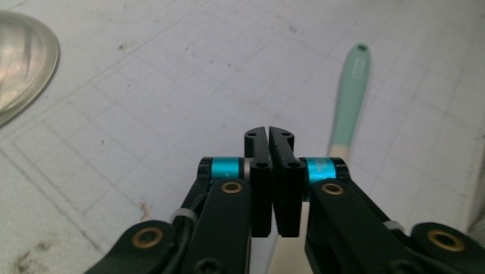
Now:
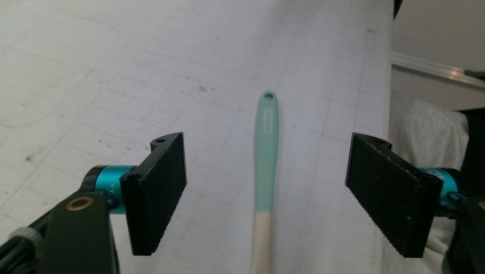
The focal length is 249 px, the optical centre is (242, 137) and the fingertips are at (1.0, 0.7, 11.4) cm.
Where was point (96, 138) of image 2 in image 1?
[183, 46]
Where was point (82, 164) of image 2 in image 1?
[167, 63]
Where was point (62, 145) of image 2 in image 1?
[152, 44]
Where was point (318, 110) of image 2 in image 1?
[412, 75]
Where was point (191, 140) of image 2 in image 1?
[274, 69]
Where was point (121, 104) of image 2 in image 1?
[212, 24]
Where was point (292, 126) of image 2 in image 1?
[380, 82]
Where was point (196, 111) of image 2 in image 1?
[283, 46]
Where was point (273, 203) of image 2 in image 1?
[351, 141]
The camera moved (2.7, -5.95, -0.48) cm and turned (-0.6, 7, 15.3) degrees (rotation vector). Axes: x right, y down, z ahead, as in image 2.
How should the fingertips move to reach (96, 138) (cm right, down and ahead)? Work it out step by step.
Same point in image 1: (183, 46)
Lens distortion: small
Corrected for the turn = (183, 46) rotated by (0.6, -7, -15.3) degrees = (126, 63)
Disparity in y = 63 - 138 = -75 px
Pixels from centre = 63 - 137 = -74 px
Depth = (focal length * move down - pixels from centre * move ahead) / disparity = (249 * (-5.95) - (-74) * (-0.48)) / (-75) = (-1481.55 - 35.52) / (-75) = -1517.07 / (-75) = 20.2 cm
Right of the camera = (x - centre x) * depth / focal length = (96 - 242) * 20.2 / 249 = -11.8 cm
Down from the camera = (y - centre y) * depth / focal length = (138 - 137) * 20.2 / 249 = 0.1 cm
Offset = (right, down, depth) - fingertips = (-11.8, 0.1, 20.2) - (1.0, 0.7, 11.4) = (-12.8, -0.6, 8.8) cm
Between the fingers? no
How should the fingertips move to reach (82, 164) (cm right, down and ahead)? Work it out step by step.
Same point in image 1: (167, 63)
Lens distortion: small
Corrected for the turn = (167, 63) rotated by (0.6, -7, -15.3) degrees = (114, 84)
Disparity in y = 84 - 164 = -80 px
Pixels from centre = 84 - 137 = -53 px
Depth = (focal length * move down - pixels from centre * move ahead) / disparity = (249 * (-5.95) - (-53) * (-0.48)) / (-80) = (-1481.55 - 25.44) / (-80) = -1506.99 / (-80) = 18.8 cm
Right of the camera = (x - centre x) * depth / focal length = (82 - 242) * 18.8 / 249 = -12.1 cm
Down from the camera = (y - centre y) * depth / focal length = (164 - 137) * 18.8 / 249 = 2.0 cm
Offset = (right, down, depth) - fingertips = (-12.1, 2.0, 18.8) - (1.0, 0.7, 11.4) = (-13.1, 1.3, 7.4) cm
Between the fingers? no
